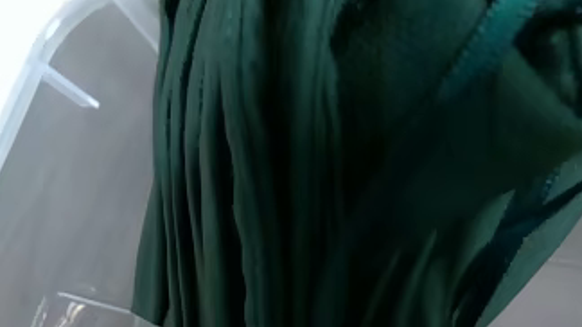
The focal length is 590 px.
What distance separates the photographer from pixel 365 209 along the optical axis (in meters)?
0.088

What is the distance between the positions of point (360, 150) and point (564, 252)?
165mm

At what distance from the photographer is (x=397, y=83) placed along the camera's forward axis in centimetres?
8.7

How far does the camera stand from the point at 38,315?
0.331 meters

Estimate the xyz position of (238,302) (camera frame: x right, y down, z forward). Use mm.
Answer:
(-8, 21, 86)

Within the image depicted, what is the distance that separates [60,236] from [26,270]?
0.105ft

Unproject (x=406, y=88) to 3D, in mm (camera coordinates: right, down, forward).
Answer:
(17, -11, 87)

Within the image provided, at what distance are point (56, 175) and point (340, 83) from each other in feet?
1.103

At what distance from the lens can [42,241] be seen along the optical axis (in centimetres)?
35.8

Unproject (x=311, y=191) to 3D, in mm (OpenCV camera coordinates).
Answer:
(3, 4, 86)

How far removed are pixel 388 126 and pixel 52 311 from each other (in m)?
0.297

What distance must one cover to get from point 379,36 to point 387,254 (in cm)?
3.2

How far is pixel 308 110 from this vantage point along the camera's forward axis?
85 millimetres

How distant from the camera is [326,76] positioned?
86 mm

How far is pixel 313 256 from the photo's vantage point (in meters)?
0.085

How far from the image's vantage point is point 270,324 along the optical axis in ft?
0.267

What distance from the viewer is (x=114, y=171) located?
0.357m
